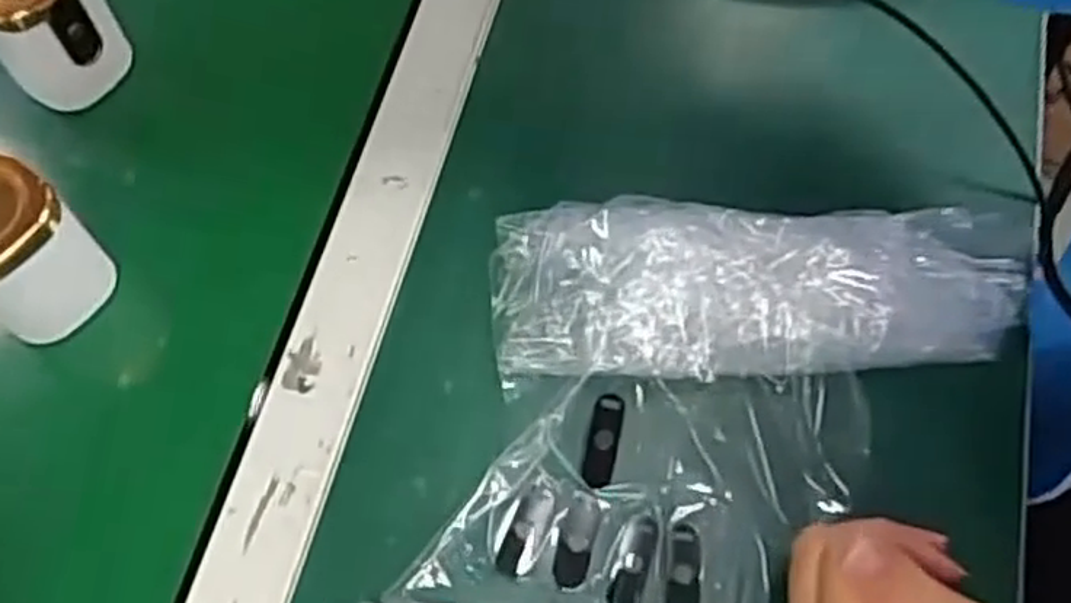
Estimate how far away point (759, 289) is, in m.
0.411
